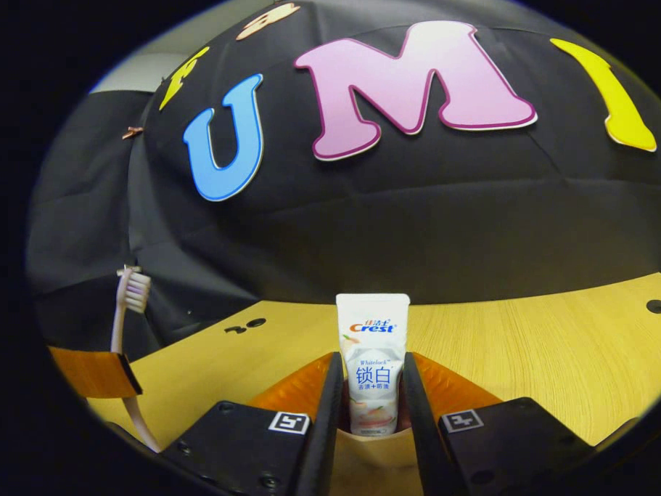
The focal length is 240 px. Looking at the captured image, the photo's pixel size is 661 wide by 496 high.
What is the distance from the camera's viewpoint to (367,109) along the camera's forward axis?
1.001 ft

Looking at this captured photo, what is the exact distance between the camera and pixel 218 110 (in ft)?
1.436

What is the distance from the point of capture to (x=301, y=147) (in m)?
0.383

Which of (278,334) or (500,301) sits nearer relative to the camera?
(500,301)

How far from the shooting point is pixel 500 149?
0.239 meters

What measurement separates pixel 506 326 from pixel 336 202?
0.368m

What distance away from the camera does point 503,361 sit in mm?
196

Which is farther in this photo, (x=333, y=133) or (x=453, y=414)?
(x=333, y=133)

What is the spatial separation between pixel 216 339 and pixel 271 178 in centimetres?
44.2

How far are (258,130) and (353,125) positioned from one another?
207 millimetres

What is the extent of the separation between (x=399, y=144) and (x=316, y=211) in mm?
199

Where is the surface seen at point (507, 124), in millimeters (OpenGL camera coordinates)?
(240, 208, -216)

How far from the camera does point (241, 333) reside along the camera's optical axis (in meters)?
0.508

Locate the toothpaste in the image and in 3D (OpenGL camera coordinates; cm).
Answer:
[374,335], at (2.4, -5.9, -12.7)

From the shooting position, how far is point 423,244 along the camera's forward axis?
36.4 cm

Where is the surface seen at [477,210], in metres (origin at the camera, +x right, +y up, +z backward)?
(0.218, 0.066, -0.295)

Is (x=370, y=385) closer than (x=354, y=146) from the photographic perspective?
Yes

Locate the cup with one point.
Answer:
[369,457]

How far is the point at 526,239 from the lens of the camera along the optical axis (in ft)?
0.889
